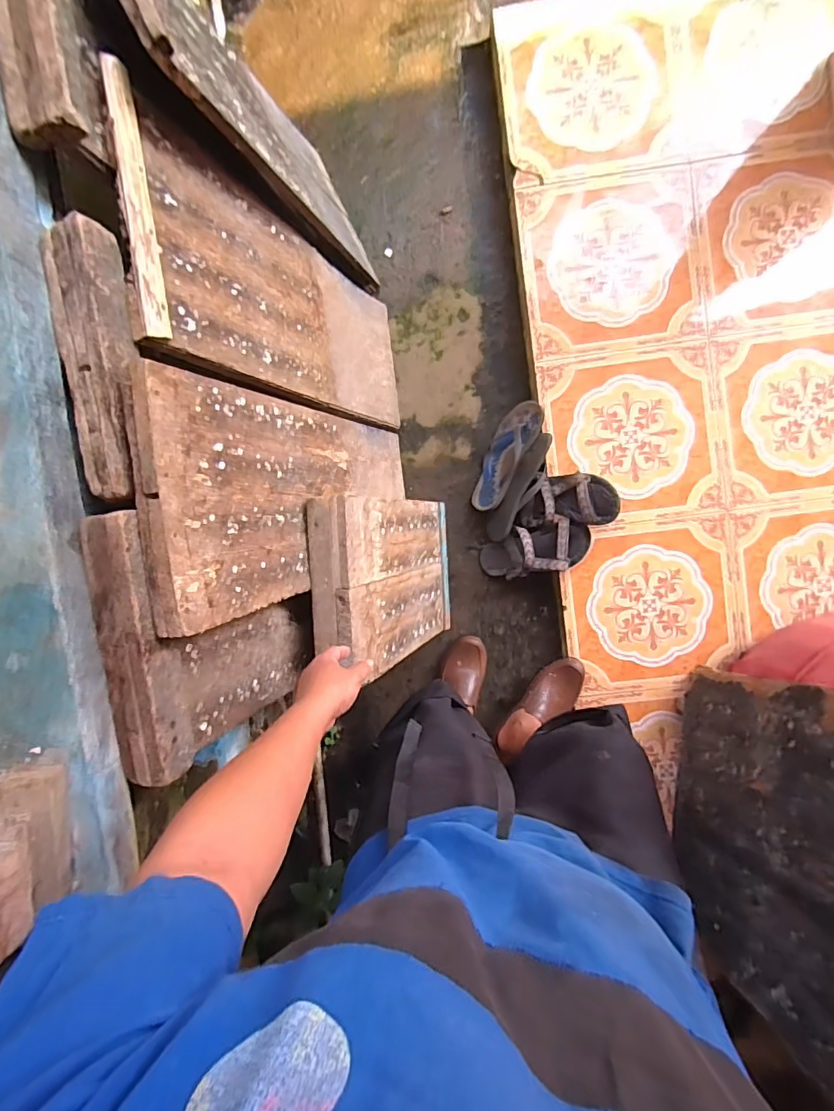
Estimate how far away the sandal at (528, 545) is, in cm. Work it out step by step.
Edge pixels: (479, 560), (591, 537)
Physical span ≈ 27.4 cm
Span in pixels = sqrt((591 - 479)^2 + (560 - 537)^2) = 114 px
Focal length ≈ 500 px
Distance from the camera = focal length * physical span / span in pixels = 500 * 27.4 / 114 = 120.2 cm
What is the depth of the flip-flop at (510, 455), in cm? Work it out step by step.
Edge pixels: (535, 401), (474, 508)
Physical span ≈ 30.0 cm
Span in pixels = sqrt((535 - 474)^2 + (508 - 401)^2) = 123 px
Distance from the camera = focal length * physical span / span in pixels = 500 * 30.0 / 123 = 122.0 cm
